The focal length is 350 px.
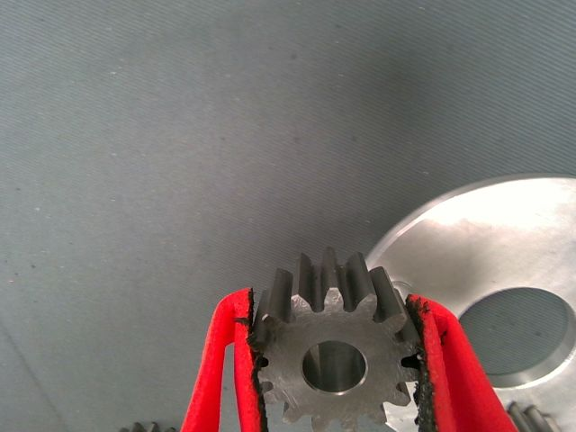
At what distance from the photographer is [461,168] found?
13.0 centimetres

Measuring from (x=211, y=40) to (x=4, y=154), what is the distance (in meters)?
0.10

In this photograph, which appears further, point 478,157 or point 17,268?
point 17,268

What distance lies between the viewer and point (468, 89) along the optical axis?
0.396 feet

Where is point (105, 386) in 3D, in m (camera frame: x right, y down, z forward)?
(-0.100, 0.088, 0.185)

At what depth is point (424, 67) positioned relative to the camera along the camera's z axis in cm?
11.9

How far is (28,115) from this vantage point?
5.34 inches

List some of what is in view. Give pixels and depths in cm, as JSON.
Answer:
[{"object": "plate", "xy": [504, 234], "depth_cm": 13.3}]

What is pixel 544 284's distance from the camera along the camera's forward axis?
0.454 feet

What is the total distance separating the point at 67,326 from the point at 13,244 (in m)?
0.05

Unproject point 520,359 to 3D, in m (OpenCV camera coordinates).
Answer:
(0.102, 0.062, 0.156)

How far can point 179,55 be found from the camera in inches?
4.87

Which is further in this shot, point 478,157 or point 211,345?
point 478,157

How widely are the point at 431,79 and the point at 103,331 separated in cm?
18.2

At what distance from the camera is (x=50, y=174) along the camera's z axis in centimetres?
14.4

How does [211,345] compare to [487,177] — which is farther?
[487,177]

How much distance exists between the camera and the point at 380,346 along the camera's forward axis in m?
0.08

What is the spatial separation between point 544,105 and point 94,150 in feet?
0.55
